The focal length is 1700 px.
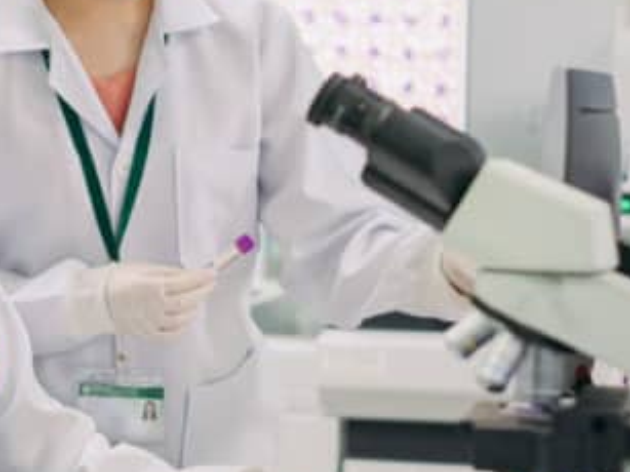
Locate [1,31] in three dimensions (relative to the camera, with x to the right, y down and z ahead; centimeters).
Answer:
(-33, -22, 178)

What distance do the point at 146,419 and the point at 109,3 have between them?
0.45 metres

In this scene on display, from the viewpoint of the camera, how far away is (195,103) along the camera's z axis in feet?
5.95

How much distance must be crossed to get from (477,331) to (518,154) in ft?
6.14

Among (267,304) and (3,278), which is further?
(267,304)

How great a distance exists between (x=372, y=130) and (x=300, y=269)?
799 mm

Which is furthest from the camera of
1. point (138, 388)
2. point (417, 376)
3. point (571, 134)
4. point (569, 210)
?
point (417, 376)

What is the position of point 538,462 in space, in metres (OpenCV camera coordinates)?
(0.14, 0.14, 1.06)

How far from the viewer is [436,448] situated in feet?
9.20

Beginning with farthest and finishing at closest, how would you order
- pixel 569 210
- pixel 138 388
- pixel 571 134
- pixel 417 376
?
pixel 417 376 > pixel 138 388 > pixel 571 134 > pixel 569 210

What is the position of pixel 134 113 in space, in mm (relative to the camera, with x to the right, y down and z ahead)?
(-191, -129, 1792)

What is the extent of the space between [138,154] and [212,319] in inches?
8.0

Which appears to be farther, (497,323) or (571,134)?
(571,134)

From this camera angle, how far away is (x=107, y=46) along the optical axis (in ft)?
6.00

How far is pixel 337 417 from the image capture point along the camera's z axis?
111 inches

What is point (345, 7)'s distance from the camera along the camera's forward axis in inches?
108

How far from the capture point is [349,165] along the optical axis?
2078 millimetres

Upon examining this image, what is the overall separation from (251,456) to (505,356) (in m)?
0.85

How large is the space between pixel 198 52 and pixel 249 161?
13 cm

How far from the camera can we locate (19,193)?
1.76 meters

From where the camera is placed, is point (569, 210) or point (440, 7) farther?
point (440, 7)

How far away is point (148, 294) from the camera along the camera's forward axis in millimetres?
1630

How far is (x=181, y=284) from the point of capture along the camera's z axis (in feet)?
5.38
